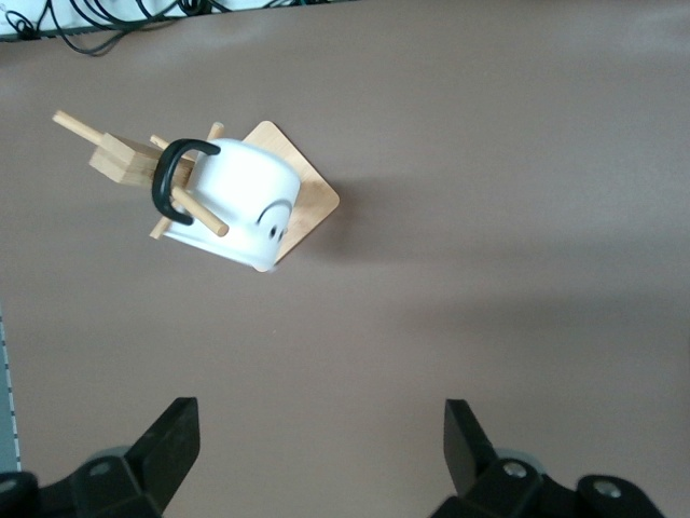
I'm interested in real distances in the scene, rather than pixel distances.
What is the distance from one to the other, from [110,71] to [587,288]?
76.2 centimetres

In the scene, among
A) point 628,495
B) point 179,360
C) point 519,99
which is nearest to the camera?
point 628,495

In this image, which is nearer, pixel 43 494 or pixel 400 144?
pixel 43 494

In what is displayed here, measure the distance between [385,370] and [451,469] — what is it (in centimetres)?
47.6

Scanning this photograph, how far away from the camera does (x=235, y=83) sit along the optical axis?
0.605m

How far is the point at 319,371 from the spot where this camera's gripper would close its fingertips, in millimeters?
468

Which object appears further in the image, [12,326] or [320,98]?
[12,326]

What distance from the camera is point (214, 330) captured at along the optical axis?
0.635m

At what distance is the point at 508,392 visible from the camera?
592mm

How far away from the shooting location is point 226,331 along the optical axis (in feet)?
2.077

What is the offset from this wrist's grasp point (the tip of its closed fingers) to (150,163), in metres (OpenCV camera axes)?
(-0.131, -0.133, 0.131)

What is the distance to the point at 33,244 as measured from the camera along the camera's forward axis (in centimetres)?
65.9

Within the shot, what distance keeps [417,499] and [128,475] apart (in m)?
0.615

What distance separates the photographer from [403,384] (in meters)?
0.608

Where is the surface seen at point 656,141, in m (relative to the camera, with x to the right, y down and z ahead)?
(0.407, -0.161, 0.548)

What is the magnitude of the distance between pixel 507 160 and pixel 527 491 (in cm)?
54.1

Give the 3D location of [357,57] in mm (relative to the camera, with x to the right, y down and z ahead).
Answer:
(13, -288, 583)

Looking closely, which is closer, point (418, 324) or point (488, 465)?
point (488, 465)

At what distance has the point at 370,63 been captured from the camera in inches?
22.89

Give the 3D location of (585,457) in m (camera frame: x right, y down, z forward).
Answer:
(0.336, 0.274, 0.586)

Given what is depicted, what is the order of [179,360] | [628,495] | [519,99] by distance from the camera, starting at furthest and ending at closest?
[179,360]
[519,99]
[628,495]

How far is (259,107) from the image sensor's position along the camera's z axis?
0.603m

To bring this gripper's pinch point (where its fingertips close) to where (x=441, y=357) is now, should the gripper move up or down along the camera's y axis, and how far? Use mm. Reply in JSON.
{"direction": "down", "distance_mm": 73}

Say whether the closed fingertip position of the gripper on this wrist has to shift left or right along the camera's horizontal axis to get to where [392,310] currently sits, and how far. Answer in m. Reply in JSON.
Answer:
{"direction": "right", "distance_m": 0.074}

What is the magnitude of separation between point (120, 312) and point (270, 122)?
375 millimetres

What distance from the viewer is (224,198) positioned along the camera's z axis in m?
0.317

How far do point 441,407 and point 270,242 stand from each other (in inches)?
15.62
